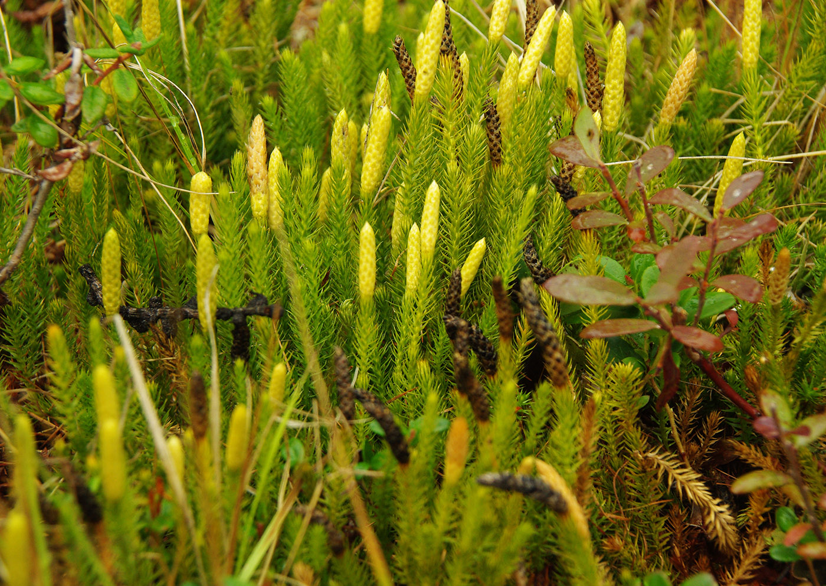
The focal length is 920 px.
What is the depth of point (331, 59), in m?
0.33
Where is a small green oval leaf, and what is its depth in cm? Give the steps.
Location: (759, 481)
Opposite edges: (731, 486), (788, 476)
Size in pixels = √((788 − 731)² + (486 − 476)²) = 58 px
Actual size ≈ 1.3 cm
Distance from the camera = focal length × actual size / size in pixels = 920 × 1.3 / 58 = 20.6 cm
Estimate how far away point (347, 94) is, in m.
0.33
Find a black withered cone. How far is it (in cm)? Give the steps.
Location: (543, 334)
Opposite edges: (523, 278), (563, 385)
Size in pixels = √((563 − 523)² + (385 − 278)²) = 114 px
Actual size ≈ 2.7 cm
Distance from the camera = focal length × actual size / size in pixels = 920 × 2.7 / 114 = 21.8 cm
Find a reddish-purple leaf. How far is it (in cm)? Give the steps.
Location: (589, 290)
Opposite edges: (543, 284), (636, 296)
Size in pixels = √((636 − 543)² + (296 − 284)²) = 94 px
Actual size ≈ 2.3 cm
Distance from the camera = focal length × actual size / size in pixels = 920 × 2.3 / 94 = 22.5 cm
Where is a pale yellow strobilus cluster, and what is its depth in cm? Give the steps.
Location: (615, 80)
Opposite edges: (609, 131), (619, 22)
Size in pixels = √((619 − 609)² + (131 − 22)²) = 109 px
Actual size ≈ 3.3 cm
Distance from the camera = focal length × actual size / size in pixels = 920 × 3.3 / 109 = 27.9 cm
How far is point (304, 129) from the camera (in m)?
0.32
